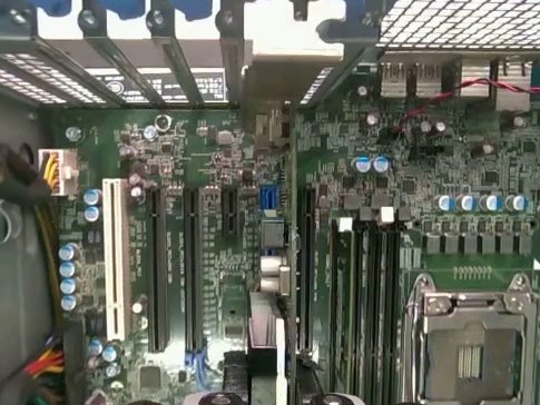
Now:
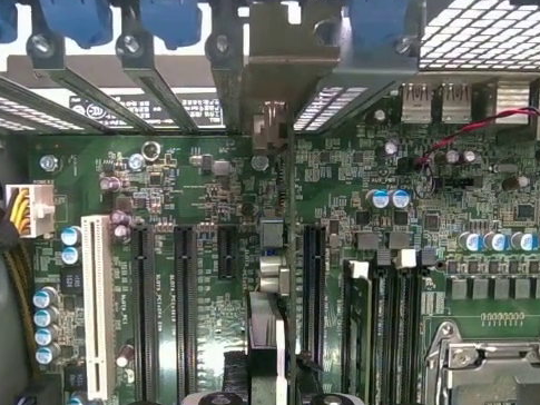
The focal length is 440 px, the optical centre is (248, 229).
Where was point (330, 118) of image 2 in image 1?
[315, 92]
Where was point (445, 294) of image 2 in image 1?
[422, 250]
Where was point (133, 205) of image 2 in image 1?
[147, 170]
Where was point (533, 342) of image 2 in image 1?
[499, 292]
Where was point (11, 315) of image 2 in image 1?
[40, 266]
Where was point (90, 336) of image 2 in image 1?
[110, 284]
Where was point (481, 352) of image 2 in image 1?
[453, 301]
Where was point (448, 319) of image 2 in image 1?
[424, 272]
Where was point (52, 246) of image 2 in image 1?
[76, 207]
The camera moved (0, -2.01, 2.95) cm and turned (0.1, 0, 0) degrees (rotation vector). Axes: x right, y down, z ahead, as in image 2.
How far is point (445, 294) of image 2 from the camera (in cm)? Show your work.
Same point in image 1: (422, 250)
Lens distortion: small
With the camera's turn undone = (422, 250) rotated by (-0.1, 0, 0) degrees = (422, 251)
Disparity in y = 251 − 294 = -43 px
Pixels from centre = 251 − 229 = 22 px
Depth = (focal length × move down − pixels from centre × move ahead) / disparity = (440 × (-2.01) − 22 × 2.95) / (-43) = (-884.4 − 64.9) / (-43) = -949.3 / (-43) = 22.1 cm
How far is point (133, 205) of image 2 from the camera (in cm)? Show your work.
Same point in image 1: (147, 170)
Lens distortion: small
With the camera's turn undone = (147, 170) rotated by (-0.1, 0, 0) degrees = (147, 171)
Disparity in y = 171 − 205 = -34 px
Pixels from centre = 171 − 229 = -58 px
Depth = (focal length × move down − pixels from centre × move ahead) / disparity = (440 × (-2.01) − (-58) × 2.95) / (-34) = (-884.4 − (-171.1)) / (-34) = -713.3 / (-34) = 21.0 cm
